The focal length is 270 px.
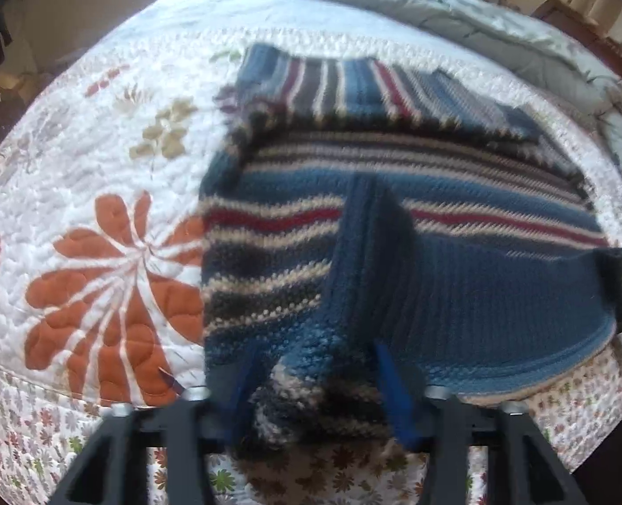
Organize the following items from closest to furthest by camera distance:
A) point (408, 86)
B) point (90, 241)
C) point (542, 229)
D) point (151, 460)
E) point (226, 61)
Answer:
1. point (151, 460)
2. point (90, 241)
3. point (542, 229)
4. point (408, 86)
5. point (226, 61)

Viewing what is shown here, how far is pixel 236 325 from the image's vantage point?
124 mm

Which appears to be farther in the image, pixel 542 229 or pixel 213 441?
pixel 542 229

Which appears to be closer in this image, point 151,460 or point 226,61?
point 151,460

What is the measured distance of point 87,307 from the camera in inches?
4.75

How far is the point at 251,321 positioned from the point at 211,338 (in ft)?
0.072

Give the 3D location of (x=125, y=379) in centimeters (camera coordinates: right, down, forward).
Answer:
(-10.3, 6.8, 11.1)

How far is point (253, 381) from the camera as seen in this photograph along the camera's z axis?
0.090 metres

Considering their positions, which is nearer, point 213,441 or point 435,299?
point 213,441

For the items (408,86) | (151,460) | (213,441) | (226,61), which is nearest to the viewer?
(213,441)

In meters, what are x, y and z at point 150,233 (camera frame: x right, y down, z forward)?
(-0.101, -0.014, 0.150)

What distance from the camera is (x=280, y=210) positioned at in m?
0.165

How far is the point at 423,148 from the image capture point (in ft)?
0.715

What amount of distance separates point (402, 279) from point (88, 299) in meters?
0.189

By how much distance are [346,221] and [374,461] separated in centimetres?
13.0

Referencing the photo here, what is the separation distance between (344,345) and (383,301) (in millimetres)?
47

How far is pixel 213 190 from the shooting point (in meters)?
0.144

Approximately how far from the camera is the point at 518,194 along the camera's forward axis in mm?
220

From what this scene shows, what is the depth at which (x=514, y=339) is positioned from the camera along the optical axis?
0.131 m

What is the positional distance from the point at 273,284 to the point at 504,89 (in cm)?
67.4

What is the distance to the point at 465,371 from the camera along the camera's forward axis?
0.389 ft

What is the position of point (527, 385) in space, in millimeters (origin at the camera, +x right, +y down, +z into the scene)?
(134, 79, 111)

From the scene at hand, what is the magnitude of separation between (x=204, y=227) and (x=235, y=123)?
0.077 meters
